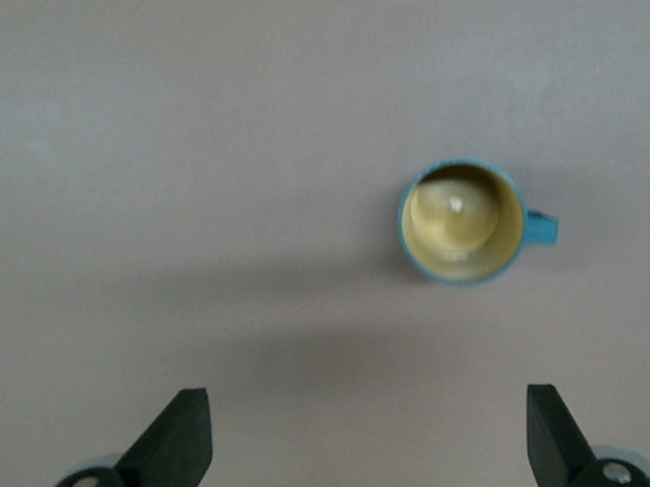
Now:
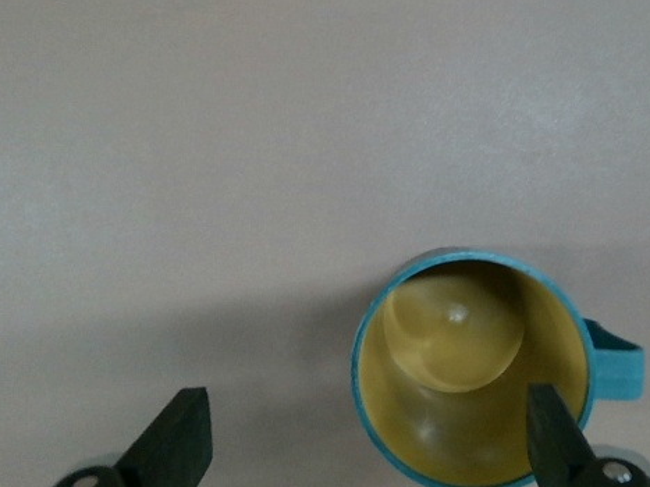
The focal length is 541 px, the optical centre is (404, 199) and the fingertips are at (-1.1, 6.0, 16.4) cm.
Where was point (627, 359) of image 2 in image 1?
[547, 224]
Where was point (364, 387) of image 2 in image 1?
[405, 233]
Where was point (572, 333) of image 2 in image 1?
[519, 213]
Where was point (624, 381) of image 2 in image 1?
[544, 235]
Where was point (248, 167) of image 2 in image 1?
[327, 107]
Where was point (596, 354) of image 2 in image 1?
[529, 220]
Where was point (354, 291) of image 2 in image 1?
[392, 188]
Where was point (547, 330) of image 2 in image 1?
[509, 214]
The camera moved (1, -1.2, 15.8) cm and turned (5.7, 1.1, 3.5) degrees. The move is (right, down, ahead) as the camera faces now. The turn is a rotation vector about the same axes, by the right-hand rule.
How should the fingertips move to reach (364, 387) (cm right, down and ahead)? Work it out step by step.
In image 1: (405, 233)
Lens distortion: small
With the camera's turn undone = (405, 233) rotated by (-5.7, -1.1, -3.5) degrees = (398, 288)
Disparity in y = 288 − 387 = -99 px
Pixels from centre = 288 − 199 = 89 px
Depth = (focal length × move down − pixels from centre × move ahead) / disparity = (541 × (-1.2) − 89 × 15.8) / (-99) = (-649.2 − 1406.2) / (-99) = -2055.4 / (-99) = 20.8 cm
Right of the camera = (x − centre x) × depth / focal length = (364 − 404) × 20.8 / 541 = -1.5 cm
Down from the camera = (y − centre y) × depth / focal length = (387 − 199) × 20.8 / 541 = 7.2 cm
From the fingertips = (right, down, depth) − fingertips = (-1.5, 7.2, 20.8) − (-1.1, 6.0, 16.4) = (-0.4, 1.2, 4.4) cm
Would closing now pinch that exact spot? no
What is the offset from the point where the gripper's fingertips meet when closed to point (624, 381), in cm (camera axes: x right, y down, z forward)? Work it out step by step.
In image 1: (544, 235)
Lens distortion: small
With the camera's turn undone = (544, 235) rotated by (-5.7, -1.1, -3.5) degrees = (538, 281)
Disparity in y = 281 − 381 = -100 px
Pixels from centre = 281 − 199 = 82 px
Depth = (focal length × move down − pixels from centre × move ahead) / disparity = (541 × (-1.2) − 82 × 15.8) / (-100) = (-649.2 − 1295.6) / (-100) = -1944.8 / (-100) = 19.4 cm
Right of the camera = (x − centre x) × depth / focal length = (624 − 404) × 19.4 / 541 = 7.9 cm
Down from the camera = (y − centre y) × depth / focal length = (381 − 199) × 19.4 / 541 = 6.5 cm
From the fingertips = (right, down, depth) − fingertips = (7.9, 6.5, 19.4) − (-1.1, 6.0, 16.4) = (9.0, 0.5, 3.0) cm
Would closing now pinch that exact spot? no
